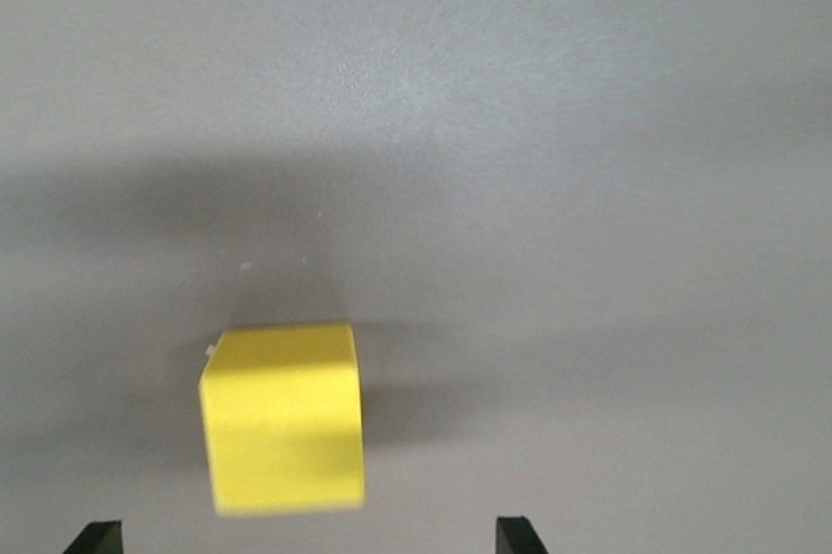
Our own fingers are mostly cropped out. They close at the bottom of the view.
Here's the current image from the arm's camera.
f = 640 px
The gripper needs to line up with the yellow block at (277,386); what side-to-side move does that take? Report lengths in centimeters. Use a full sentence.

Laterally, the yellow block at (277,386) lies away from the gripper tips by 1.3 cm to the left.

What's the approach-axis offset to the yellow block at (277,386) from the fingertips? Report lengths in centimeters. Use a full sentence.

In the pointing direction, the distance still to close between the jaws and the yellow block at (277,386) is 4.4 cm.

